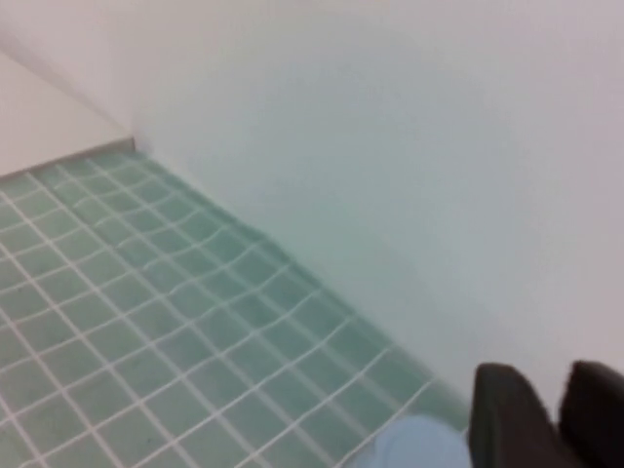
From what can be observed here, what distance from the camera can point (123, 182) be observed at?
73.0cm

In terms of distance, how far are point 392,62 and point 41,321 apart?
37.1cm

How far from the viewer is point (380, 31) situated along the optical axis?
409mm

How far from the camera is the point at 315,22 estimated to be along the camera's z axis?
1.502 ft

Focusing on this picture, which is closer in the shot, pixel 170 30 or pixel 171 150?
pixel 170 30

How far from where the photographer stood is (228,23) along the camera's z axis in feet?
1.75

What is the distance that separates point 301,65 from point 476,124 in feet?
0.56

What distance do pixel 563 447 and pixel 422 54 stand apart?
13.40 inches

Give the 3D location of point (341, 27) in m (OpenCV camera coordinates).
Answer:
(0.027, -0.158, 0.437)

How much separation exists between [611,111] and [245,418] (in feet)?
1.10

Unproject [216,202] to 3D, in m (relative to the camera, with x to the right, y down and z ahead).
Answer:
(-0.103, -0.046, 0.689)

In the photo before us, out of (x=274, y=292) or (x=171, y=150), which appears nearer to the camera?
(x=274, y=292)

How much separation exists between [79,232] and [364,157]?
1.133 ft

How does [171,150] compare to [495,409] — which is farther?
[171,150]

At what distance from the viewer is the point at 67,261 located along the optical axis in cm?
59.5

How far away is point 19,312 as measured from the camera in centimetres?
53.0

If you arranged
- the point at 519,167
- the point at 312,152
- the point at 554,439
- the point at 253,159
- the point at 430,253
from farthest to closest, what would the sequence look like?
the point at 253,159
the point at 312,152
the point at 430,253
the point at 519,167
the point at 554,439

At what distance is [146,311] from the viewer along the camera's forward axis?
0.55 m

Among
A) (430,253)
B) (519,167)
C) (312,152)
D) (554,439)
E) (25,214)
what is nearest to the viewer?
(554,439)

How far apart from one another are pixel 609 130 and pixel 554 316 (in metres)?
0.12

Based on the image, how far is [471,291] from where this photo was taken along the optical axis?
0.42 m

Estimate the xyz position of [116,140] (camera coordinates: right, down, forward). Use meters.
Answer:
(-0.249, -0.134, 0.784)

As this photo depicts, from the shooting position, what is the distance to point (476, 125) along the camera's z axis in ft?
1.23
